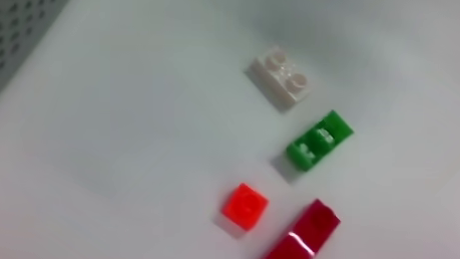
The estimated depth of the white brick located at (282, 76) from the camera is 31.8 cm.
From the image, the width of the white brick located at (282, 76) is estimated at 1.7 cm.
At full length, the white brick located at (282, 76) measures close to 3.0 cm.
